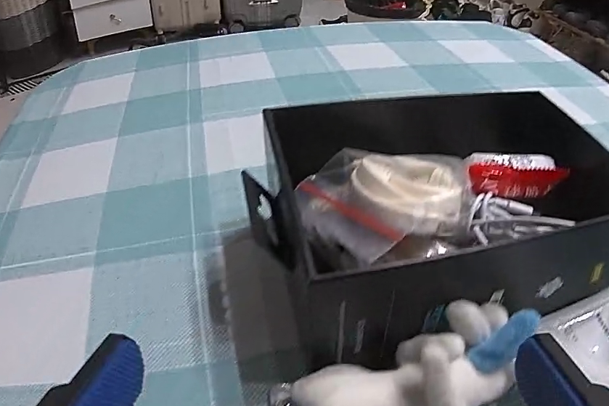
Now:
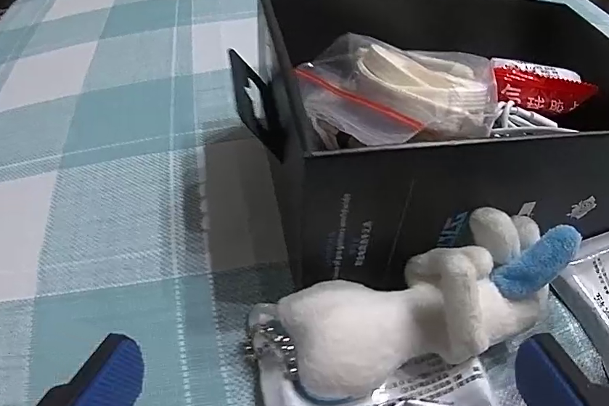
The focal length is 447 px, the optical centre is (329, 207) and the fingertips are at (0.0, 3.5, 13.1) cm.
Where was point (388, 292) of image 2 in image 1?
[381, 371]
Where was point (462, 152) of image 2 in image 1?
[434, 261]
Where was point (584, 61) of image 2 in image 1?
[557, 145]
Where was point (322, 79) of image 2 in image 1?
[322, 192]
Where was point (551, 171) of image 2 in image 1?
[517, 263]
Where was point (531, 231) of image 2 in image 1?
[499, 316]
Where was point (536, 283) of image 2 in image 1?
[503, 359]
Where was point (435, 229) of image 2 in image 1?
[419, 319]
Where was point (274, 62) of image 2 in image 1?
[278, 181]
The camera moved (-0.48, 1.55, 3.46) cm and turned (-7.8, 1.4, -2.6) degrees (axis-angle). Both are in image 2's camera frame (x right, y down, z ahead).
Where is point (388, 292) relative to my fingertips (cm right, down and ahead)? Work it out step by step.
In image 1: (381, 371)
Lens distortion: too large to triangulate
Depth by eye ~ 13.8 cm
Right of the camera = (x - centre x) * depth / focal length = (388 - 329) * 13.8 / 447 = 1.8 cm
Down from the camera = (y - centre y) * depth / focal length = (292 - 207) * 13.8 / 447 = 2.6 cm
Offset = (right, down, depth) - fingertips = (1.8, 2.6, 13.8) - (0.0, 3.5, 13.1) = (1.8, -0.9, 0.7) cm
Would closing now pinch that exact spot? maybe
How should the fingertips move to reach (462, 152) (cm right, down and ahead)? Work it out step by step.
In image 1: (434, 261)
Lens distortion: too large to triangulate
Depth by eye ~ 12.1 cm
Right of the camera = (x - centre x) * depth / focal length = (462 - 329) * 12.1 / 447 = 3.6 cm
Down from the camera = (y - centre y) * depth / focal length = (152 - 207) * 12.1 / 447 = -1.5 cm
Offset = (right, down, depth) - fingertips = (3.6, -1.5, 12.1) - (0.0, 3.5, 13.1) = (3.6, -5.0, -1.0) cm
Would closing now pinch that exact spot? no
